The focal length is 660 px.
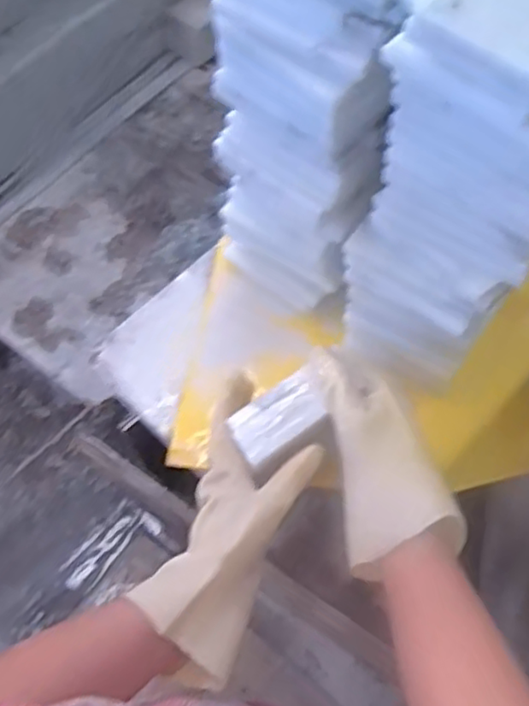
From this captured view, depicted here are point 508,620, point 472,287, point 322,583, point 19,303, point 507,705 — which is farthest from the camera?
point 19,303

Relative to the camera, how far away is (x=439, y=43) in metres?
0.267

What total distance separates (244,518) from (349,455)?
3.27 inches

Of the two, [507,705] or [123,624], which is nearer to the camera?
[507,705]

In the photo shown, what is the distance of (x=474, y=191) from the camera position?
359mm

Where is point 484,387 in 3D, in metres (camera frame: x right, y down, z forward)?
(0.195, 0.030, 0.577)

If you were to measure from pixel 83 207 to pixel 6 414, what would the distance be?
480 mm

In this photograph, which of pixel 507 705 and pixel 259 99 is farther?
pixel 259 99

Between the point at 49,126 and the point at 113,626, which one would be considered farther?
the point at 49,126

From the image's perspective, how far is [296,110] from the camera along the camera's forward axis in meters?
0.388

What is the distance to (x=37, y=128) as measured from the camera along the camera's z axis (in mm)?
1380

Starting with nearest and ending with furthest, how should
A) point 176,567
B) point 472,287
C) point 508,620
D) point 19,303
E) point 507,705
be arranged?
point 507,705, point 472,287, point 176,567, point 508,620, point 19,303

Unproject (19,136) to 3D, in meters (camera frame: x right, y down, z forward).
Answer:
(-0.511, -0.454, 1.367)

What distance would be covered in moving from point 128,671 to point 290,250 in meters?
0.322

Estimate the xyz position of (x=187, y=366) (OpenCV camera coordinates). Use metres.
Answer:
(-0.071, 0.011, 0.616)

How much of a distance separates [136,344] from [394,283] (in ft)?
0.893

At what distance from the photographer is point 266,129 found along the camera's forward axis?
1.394 feet

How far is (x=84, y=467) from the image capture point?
139.5cm

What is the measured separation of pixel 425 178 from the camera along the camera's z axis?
0.382 m

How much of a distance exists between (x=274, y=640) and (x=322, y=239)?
3.124ft

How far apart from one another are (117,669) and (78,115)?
1274 millimetres

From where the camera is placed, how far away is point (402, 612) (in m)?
0.394

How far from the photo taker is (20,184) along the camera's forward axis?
139.0cm
